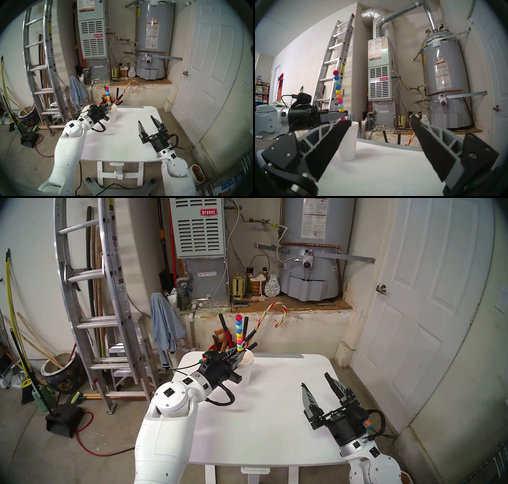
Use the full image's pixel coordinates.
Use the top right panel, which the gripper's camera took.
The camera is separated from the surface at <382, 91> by 136.2 cm.
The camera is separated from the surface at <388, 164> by 28.0 cm.
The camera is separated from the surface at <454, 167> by 5.2 cm.
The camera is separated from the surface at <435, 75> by 132.0 cm.
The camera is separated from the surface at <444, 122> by 111.7 cm.
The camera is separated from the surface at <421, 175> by 21.2 cm.
